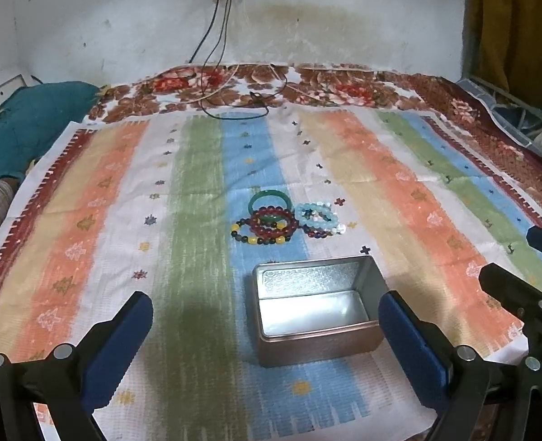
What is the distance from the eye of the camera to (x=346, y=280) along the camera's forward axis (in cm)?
33.3

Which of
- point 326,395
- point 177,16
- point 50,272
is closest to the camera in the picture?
point 326,395

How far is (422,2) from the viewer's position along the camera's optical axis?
0.822 m

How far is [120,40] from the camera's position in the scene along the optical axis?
2.647 feet

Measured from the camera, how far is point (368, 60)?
1.023m

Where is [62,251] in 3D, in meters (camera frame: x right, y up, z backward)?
(-0.349, -0.053, -0.369)

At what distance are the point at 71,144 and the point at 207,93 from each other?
1.616 feet

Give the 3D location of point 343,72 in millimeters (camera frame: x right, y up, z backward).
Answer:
(302, 608, -1007)

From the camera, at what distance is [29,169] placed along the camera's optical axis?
50.7 cm

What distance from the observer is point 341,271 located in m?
0.321

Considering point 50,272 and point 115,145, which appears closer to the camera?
point 50,272

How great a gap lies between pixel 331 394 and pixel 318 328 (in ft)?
0.277

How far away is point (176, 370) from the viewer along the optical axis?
255mm

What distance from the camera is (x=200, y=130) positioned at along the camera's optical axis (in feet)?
2.259

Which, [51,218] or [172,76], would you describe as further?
[172,76]

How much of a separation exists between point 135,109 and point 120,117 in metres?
0.061

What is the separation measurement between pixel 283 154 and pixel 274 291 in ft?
1.205
